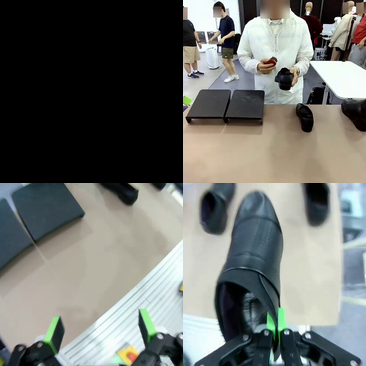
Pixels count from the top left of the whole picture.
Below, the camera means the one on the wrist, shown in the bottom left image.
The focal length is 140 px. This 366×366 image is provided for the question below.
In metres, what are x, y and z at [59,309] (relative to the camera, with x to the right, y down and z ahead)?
(-0.112, 0.120, 0.462)

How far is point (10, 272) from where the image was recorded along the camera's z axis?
0.47m

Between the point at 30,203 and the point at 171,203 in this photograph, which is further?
the point at 171,203

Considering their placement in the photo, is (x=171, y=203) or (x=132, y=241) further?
(x=171, y=203)

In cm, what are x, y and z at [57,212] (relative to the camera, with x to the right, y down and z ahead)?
(-12.9, -22.6, 46.6)

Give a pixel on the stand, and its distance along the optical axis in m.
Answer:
(46,208), 0.456 m

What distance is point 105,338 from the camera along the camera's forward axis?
1.925 feet

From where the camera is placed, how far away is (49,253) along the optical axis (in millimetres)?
505

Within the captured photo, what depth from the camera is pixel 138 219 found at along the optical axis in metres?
0.60

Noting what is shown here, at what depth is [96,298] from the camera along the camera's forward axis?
486 millimetres

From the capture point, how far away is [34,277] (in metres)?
0.48

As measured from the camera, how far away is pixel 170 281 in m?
0.69

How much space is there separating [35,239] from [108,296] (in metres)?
0.33

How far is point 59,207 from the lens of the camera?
468mm

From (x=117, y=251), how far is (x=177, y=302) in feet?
1.57

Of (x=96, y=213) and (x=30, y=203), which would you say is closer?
(x=30, y=203)

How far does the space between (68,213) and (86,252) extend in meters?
0.16

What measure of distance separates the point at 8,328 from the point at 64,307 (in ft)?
0.77
